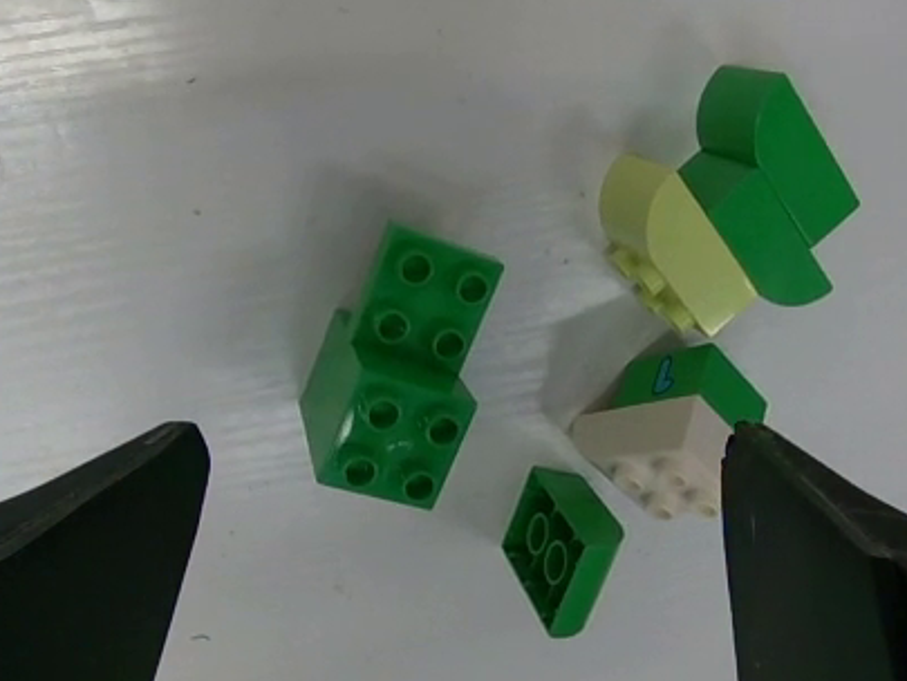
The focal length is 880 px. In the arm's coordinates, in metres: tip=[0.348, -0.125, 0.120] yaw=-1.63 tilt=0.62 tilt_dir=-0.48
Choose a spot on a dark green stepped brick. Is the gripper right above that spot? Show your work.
Dark green stepped brick: pixel (397, 366)
Where the gripper would land: (356, 320)
Offset right in the picture ≈ 0.009 m
Offset up in the picture ≈ -0.011 m
Picture right, in the arm's axes = (cos(yaw), sin(yaw)) = (cos(-1.63), sin(-1.63)) = (-0.059, -0.998)
Picture up, in the arm's axes = (-sin(yaw), cos(yaw)) = (0.998, -0.059)
Move = offset right · picture right + offset up · picture up = 0.009 · (-0.059, -0.998) + (-0.011) · (0.998, -0.059) = (-0.012, -0.008) m
Goal = tip + move = (0.348, -0.125) + (-0.012, -0.008) = (0.336, -0.133) m
Length of the move = √((-0.012)² + (-0.008)²) = 0.014 m
Lined up (within 0.02 m)? 0.014 < 0.02, so yes
